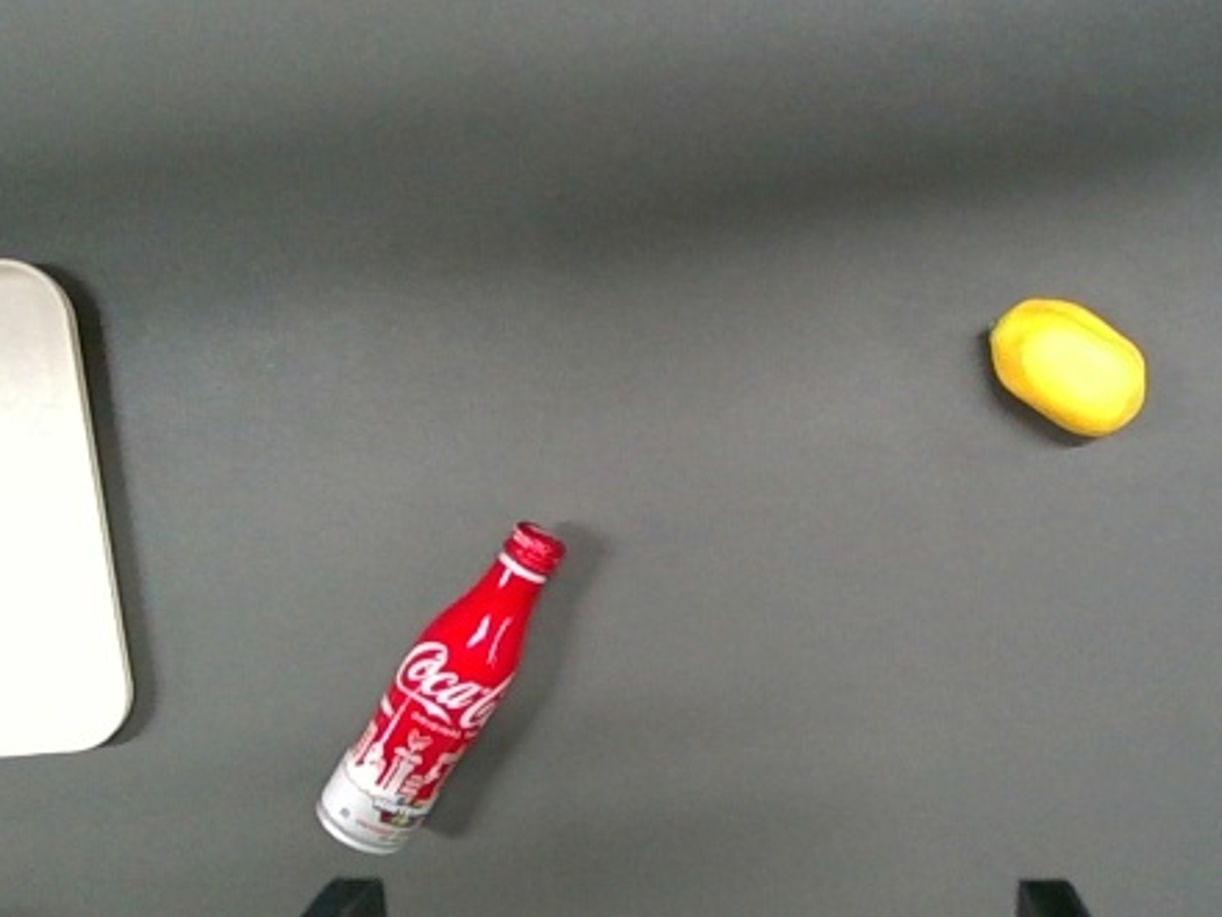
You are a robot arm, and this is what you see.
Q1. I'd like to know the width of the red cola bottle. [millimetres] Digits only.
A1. 54

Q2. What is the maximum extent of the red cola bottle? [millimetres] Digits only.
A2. 195

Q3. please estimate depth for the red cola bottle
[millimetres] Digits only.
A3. 544

